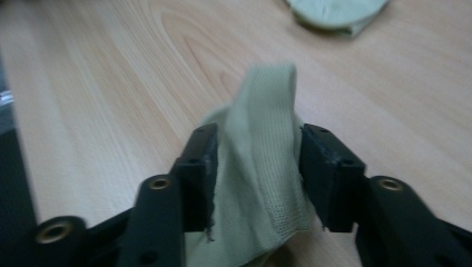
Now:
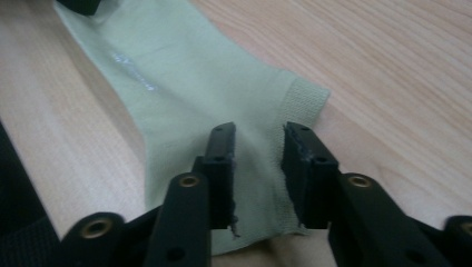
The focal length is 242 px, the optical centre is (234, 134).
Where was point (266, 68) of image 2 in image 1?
hidden
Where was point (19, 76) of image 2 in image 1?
[78, 197]
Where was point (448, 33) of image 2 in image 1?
out of view
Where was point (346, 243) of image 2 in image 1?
on the gripper
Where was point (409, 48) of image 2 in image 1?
out of view
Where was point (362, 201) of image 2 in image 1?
on the gripper
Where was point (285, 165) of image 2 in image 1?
on the gripper
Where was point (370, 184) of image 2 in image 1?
on the gripper
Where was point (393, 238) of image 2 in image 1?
on the gripper
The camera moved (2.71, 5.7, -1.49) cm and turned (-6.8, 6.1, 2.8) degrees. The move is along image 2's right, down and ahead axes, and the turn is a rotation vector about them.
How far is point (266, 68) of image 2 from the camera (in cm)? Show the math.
Same point in image 1: hidden, so can't triangulate
Depth ≈ 12.2 cm
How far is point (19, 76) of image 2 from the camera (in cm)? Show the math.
Same point in image 1: (78, 197)
Lens distortion: small
Corrected for the turn = (78, 197) rotated by (6.8, -6.1, -2.8) degrees = (46, 179)
Disparity in y = 179 - 76 = 103 px
Pixels from centre = 179 - 134 = 45 px
Depth = (focal length · move down - pixels from centre · move ahead) / disparity = (242 · 5.7 - 45 · (-1.49)) / 103 = (1379.4 - (-67.05)) / 103 = 1446.45 / 103 = 14.0 cm
